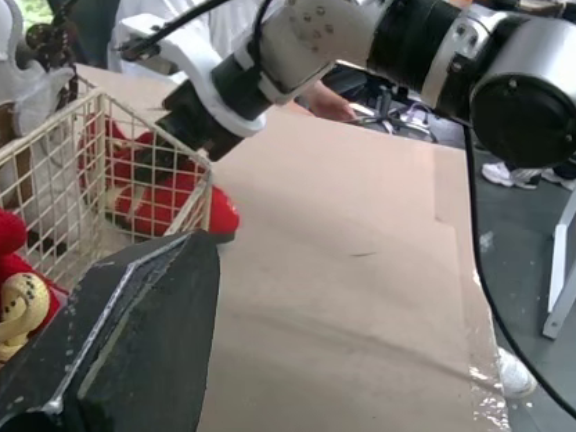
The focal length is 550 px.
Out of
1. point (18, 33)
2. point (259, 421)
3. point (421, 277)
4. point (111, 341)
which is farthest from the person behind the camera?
point (421, 277)

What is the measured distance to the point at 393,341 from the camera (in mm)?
362

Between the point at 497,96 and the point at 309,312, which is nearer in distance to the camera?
the point at 497,96

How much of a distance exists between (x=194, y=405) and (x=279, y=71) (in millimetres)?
298

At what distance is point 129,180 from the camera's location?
1.212 feet

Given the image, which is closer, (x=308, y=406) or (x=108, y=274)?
(x=108, y=274)

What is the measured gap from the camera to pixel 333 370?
0.33 metres

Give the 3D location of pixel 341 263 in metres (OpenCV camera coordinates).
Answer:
(0.043, 0.038, 0.431)

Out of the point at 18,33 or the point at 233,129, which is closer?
the point at 18,33

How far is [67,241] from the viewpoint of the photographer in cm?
35.8

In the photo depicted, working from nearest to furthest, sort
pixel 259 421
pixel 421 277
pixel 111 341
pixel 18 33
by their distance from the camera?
pixel 111 341 → pixel 18 33 → pixel 259 421 → pixel 421 277

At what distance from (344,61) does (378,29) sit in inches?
1.40

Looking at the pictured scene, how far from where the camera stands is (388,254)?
45.1 centimetres

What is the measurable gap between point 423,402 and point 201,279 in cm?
26.7

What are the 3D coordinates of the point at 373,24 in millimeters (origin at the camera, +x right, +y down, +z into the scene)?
(48, -109, 303)

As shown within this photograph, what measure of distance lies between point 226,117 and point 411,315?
0.625 ft

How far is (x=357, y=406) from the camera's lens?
0.31 meters

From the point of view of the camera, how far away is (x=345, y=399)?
0.31 meters

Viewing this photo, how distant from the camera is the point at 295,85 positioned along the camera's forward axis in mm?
359

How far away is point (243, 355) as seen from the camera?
0.34 meters

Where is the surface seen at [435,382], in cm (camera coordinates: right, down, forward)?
(9.2, 10.4, 33.3)

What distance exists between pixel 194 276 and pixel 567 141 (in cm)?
23.8

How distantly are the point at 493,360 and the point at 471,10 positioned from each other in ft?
0.73
